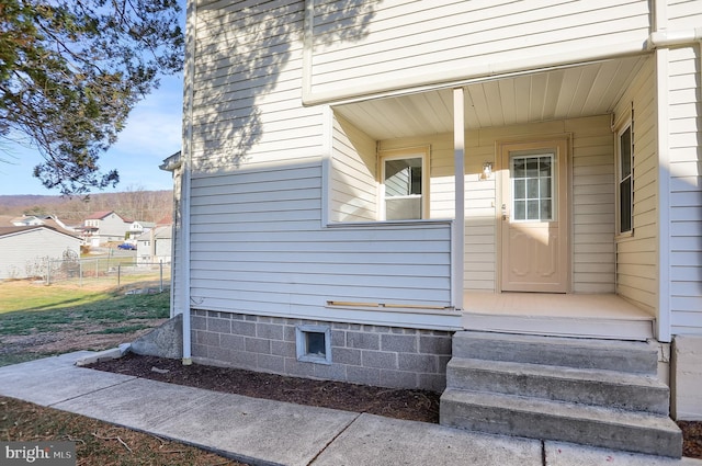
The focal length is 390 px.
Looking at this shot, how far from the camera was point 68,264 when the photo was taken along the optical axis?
17672 millimetres

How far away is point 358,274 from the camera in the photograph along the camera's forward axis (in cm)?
411

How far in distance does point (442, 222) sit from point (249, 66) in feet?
9.93

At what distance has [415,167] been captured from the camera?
18.6ft

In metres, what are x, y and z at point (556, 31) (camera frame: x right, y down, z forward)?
(1.80, -1.76, 3.45)

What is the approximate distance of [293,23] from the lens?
455 centimetres

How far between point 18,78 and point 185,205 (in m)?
2.03

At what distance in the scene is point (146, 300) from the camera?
36.6ft

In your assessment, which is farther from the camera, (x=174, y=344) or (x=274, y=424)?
(x=174, y=344)

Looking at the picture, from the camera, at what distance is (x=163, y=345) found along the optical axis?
5.27 meters

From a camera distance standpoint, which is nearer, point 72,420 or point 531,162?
point 72,420

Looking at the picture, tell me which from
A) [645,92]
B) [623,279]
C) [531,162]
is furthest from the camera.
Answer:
[531,162]

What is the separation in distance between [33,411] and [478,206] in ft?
16.9

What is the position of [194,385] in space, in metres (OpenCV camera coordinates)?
(-1.68, 1.64, 4.24)

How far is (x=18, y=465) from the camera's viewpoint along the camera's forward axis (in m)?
2.73

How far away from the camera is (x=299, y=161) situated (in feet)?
14.6

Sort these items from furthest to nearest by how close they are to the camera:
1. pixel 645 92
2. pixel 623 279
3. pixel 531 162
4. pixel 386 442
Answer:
1. pixel 531 162
2. pixel 623 279
3. pixel 645 92
4. pixel 386 442

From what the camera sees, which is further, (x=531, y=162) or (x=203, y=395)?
(x=531, y=162)

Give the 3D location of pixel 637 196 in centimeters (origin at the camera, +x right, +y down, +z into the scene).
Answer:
(270, -34, 371)

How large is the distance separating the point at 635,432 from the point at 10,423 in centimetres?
466

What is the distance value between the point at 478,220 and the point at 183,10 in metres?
4.99

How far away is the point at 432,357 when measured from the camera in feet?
12.4

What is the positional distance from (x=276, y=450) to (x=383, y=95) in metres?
3.33
